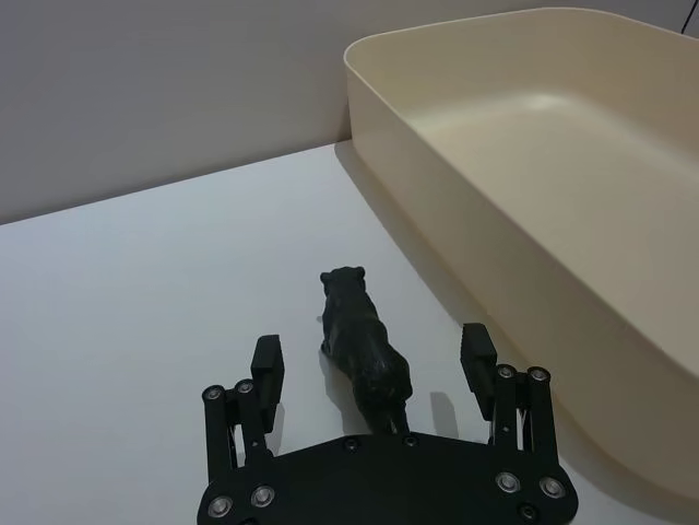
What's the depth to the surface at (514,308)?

0.206 meters

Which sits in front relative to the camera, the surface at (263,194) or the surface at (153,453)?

The surface at (153,453)

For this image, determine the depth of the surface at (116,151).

0.288 meters

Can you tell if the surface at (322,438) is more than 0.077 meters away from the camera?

Yes

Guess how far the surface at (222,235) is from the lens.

0.264 meters

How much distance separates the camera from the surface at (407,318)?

0.234 meters

